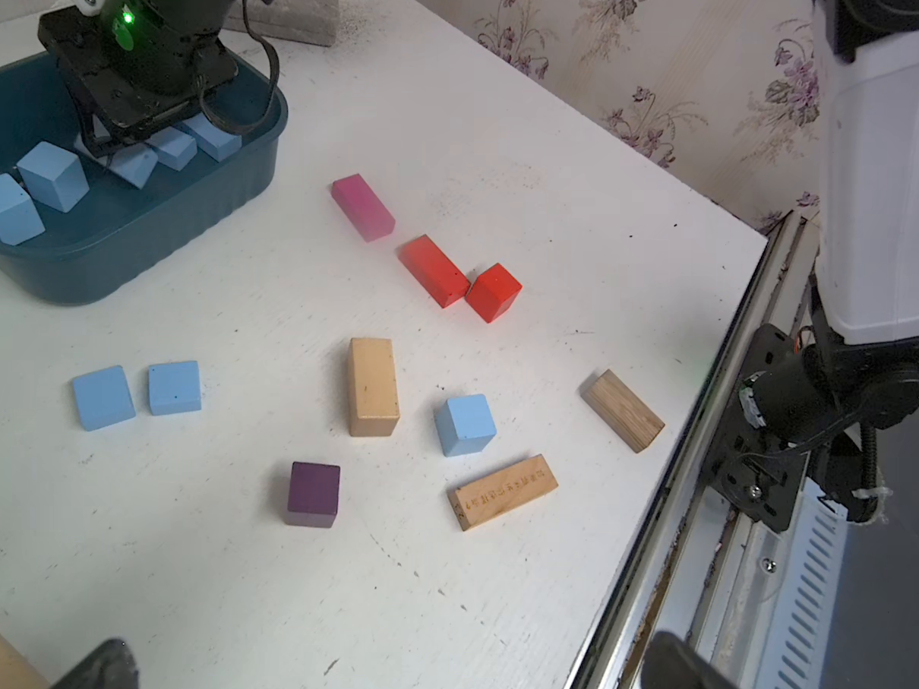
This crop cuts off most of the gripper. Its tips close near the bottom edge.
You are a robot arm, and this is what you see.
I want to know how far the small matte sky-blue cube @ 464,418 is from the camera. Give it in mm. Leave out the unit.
350

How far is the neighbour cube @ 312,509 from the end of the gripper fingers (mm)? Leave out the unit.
212

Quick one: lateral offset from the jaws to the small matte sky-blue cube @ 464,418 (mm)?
right 49

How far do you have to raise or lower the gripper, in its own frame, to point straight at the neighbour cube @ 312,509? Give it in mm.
down 115

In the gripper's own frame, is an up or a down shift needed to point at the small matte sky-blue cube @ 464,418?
down

